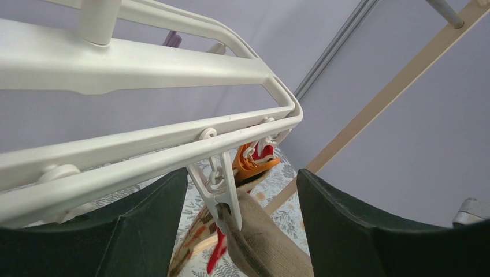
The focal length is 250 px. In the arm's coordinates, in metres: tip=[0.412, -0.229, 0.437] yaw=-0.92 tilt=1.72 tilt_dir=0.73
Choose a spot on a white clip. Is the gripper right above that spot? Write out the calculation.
White clip: pixel (222, 190)
Spot straight below the gripper: (227, 193)
Gap right in the picture: about -0.003 m
Gap up in the picture: about 0.002 m
Picture right, in the arm's axes = (cos(yaw), sin(yaw)) = (cos(-0.92), sin(-0.92)) = (0.606, -0.796)
Picture up, in the arm's axes = (-sin(yaw), cos(yaw)) = (0.796, 0.606)
Move = gap right * picture right + gap up * picture up = -0.003 * (0.606, -0.796) + 0.002 * (0.796, 0.606) = (0.000, 0.004) m
New position = tip + move = (0.412, -0.229) + (0.000, 0.004) = (0.412, -0.225) m
Length of the move = sqrt(0.000^2 + 0.004^2) = 0.004 m
Lined up (within 0.02 m)? 0.004 < 0.02, so yes
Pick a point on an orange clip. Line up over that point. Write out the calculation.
Orange clip: pixel (254, 164)
Spot straight below the gripper: (227, 193)
Gap right in the picture: about 0.025 m
Gap up in the picture: about 0.045 m
Picture right, in the arm's axes = (cos(yaw), sin(yaw)) = (cos(-0.92), sin(-0.92)) = (0.606, -0.796)
Picture up, in the arm's axes = (-sin(yaw), cos(yaw)) = (0.796, 0.606)
Move = gap right * picture right + gap up * picture up = 0.025 * (0.606, -0.796) + 0.045 * (0.796, 0.606) = (0.051, 0.007) m
New position = tip + move = (0.412, -0.229) + (0.051, 0.007) = (0.463, -0.222) m
Length of the move = sqrt(0.051^2 + 0.007^2) = 0.051 m
Already lined up (within 0.02 m)? 0.051 >= 0.02, so no
